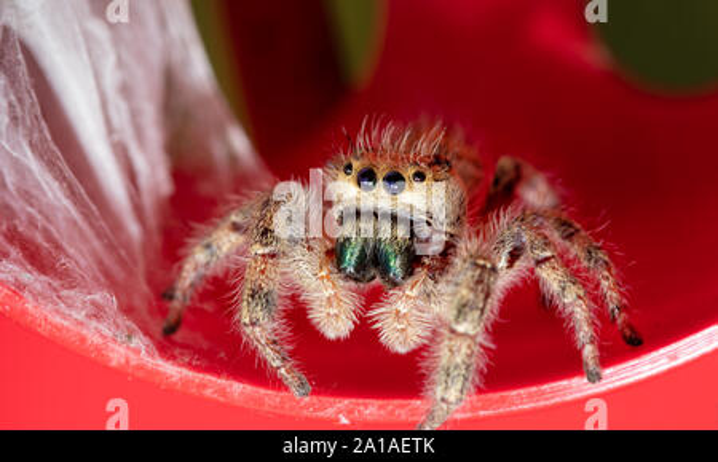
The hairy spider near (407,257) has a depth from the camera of four centimetres.
